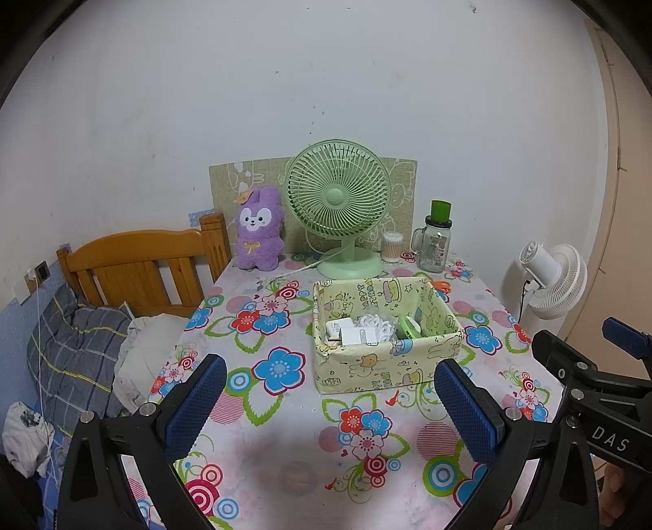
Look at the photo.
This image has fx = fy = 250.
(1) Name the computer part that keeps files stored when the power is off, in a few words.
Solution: the hard drive or SSD
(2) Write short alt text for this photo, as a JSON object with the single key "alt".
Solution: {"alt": "A robot gripper's view of a table with a floral cloth, holding a fan, a plush toy and a fabric box, beside a bed."}
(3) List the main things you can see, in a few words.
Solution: fans, plush toy, fabric box, glass jar, floral tablecloth, bed
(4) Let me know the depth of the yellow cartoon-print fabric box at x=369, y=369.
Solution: 0.296 meters
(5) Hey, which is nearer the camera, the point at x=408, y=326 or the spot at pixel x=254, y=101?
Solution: The point at x=408, y=326
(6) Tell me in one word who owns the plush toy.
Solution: Unknown
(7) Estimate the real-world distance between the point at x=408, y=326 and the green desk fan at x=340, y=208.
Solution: 0.264 meters
